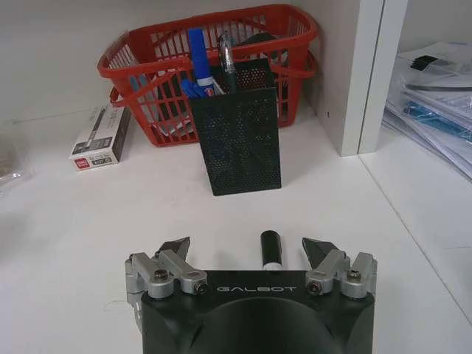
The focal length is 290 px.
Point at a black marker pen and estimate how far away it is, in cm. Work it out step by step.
Pixel: (271, 250)
Opposite edges: (261, 251), (281, 249)
Apparent size = sqrt((281 - 261)^2 + (251 - 249)^2) = 20 px
Actual size: about 1.6 cm
Distance from the camera = focal length * actual size / apparent size = 290 * 1.6 / 20 = 23.2 cm
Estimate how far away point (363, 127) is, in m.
0.296
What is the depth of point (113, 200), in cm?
32.0
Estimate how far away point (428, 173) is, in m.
0.283
